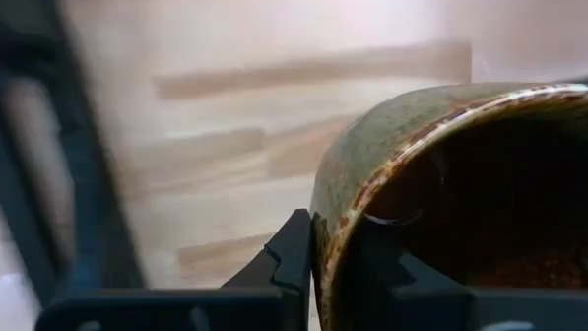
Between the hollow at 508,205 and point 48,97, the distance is 25.9 cm.
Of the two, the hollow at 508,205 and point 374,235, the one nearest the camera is point 374,235.
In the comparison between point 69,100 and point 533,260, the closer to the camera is point 533,260.
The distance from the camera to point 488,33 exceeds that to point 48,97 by 6.4 cm.
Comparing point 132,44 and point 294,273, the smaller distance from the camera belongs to point 294,273.
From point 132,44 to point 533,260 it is 26.2 cm.
